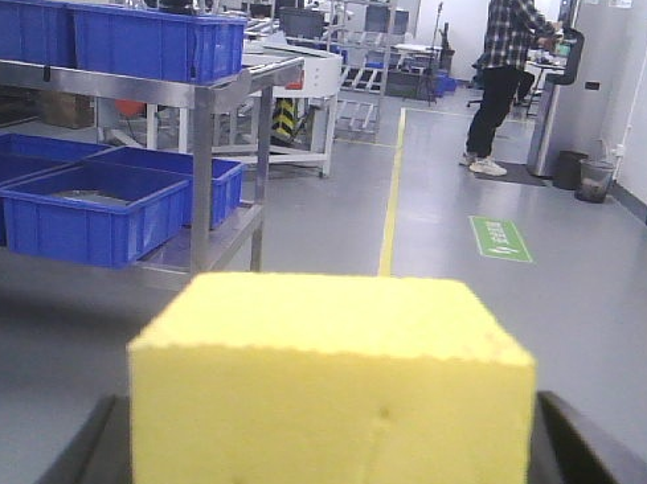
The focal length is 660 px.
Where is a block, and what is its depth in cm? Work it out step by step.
Position in the image: (330, 415)
Edge pixels: (131, 435), (529, 435)
Apparent span = 529 − 131 = 398 px
True span ≈ 4.7 cm
Distance = focal length × true span / apparent span = 660 × 4.7 / 398 = 7.8 cm
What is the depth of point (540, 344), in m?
2.391
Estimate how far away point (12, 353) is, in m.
2.040
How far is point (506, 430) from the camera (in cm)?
7.8
